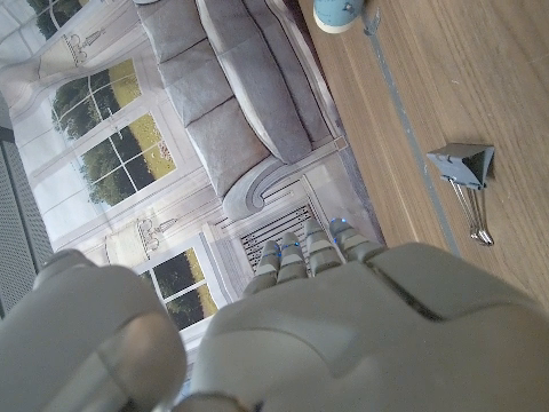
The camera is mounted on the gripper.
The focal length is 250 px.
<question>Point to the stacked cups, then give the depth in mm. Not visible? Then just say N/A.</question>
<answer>N/A</answer>
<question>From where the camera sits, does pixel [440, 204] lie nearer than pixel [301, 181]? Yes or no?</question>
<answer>Yes</answer>
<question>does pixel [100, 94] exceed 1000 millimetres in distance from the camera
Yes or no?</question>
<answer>No</answer>
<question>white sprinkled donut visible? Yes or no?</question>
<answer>No</answer>
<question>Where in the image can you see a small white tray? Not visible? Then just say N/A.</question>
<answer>N/A</answer>
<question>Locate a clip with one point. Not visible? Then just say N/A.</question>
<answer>[466, 169]</answer>
